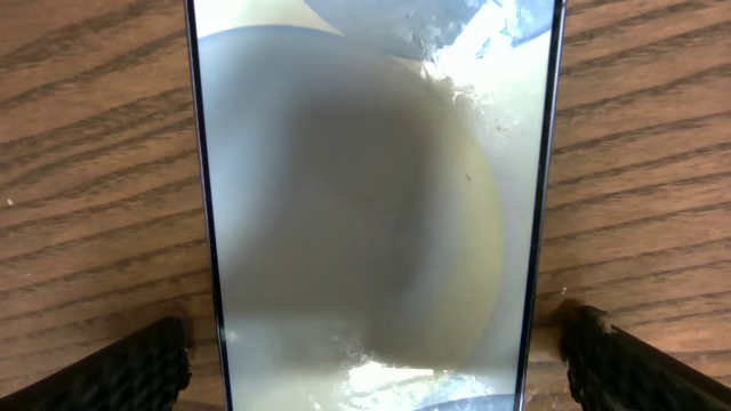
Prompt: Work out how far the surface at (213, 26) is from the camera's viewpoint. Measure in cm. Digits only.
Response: 8.1

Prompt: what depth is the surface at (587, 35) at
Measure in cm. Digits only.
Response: 8.1

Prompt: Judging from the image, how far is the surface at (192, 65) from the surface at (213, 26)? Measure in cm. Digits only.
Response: 1.0

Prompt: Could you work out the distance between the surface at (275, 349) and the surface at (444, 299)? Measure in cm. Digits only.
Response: 4.5

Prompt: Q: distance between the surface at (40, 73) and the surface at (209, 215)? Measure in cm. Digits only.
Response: 5.0

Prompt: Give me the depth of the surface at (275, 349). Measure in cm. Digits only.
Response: 9.6

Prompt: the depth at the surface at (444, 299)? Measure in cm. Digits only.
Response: 9.2

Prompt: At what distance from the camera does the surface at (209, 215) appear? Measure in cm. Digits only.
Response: 9.1

